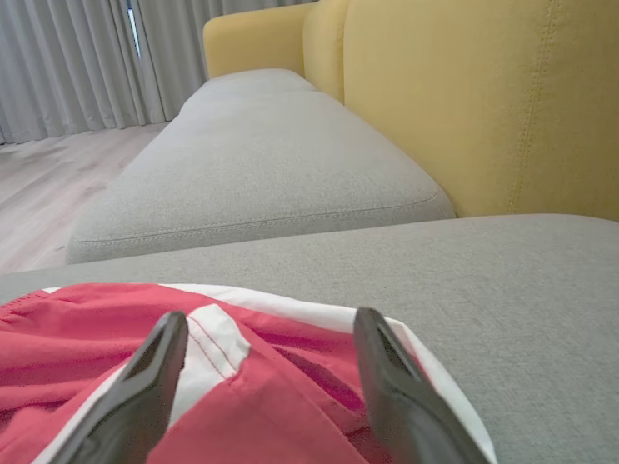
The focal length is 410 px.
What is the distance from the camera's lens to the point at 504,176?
21.47 inches

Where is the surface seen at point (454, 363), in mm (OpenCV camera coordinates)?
(76, 70, 218)

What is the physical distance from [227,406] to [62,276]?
285 mm

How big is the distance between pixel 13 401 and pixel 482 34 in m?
0.610

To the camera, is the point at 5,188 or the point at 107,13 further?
the point at 107,13

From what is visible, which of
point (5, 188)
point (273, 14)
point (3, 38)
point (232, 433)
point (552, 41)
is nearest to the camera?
point (232, 433)

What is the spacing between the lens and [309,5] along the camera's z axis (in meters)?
2.552

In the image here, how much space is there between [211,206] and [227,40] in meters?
2.269

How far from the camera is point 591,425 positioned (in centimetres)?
18.4

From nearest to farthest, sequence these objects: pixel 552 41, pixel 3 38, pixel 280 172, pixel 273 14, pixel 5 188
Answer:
pixel 552 41
pixel 280 172
pixel 5 188
pixel 273 14
pixel 3 38

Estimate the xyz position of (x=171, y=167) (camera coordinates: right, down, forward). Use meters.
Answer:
(-0.232, -0.108, 0.689)

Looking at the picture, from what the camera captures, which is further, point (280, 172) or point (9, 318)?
point (280, 172)

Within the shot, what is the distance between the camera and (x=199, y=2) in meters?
3.176

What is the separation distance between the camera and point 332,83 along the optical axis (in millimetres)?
1590

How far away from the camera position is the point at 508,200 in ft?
1.795

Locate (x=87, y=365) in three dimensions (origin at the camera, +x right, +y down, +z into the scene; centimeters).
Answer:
(-10.6, 6.3, 17.9)

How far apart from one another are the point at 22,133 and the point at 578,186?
12.966ft

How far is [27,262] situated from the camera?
1221 millimetres

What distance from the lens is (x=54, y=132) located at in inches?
131.75

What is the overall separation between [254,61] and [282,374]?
2654mm

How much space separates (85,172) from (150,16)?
160.2 centimetres

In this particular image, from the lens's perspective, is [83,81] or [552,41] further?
[83,81]

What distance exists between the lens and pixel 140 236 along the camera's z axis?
0.530 meters
